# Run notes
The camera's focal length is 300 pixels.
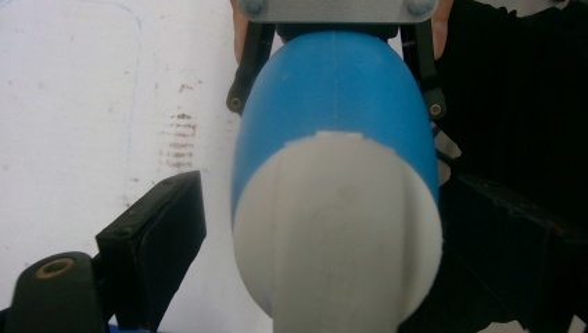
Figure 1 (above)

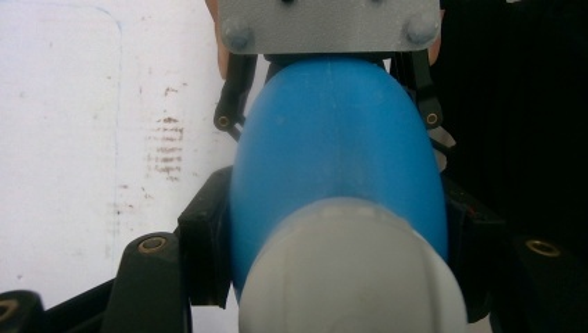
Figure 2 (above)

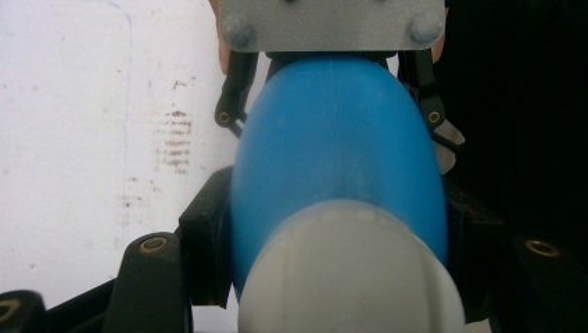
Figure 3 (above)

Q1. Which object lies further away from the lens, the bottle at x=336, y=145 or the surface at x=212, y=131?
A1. Looks like the surface at x=212, y=131.

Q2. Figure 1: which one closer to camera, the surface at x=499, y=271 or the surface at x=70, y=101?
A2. The surface at x=499, y=271 is the nearer one.

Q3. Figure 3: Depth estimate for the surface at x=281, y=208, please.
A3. Close to 68 mm.

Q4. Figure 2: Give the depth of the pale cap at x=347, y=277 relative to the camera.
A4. I'd say 52 mm.

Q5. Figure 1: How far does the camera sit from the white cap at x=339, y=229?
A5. Roughly 59 mm.

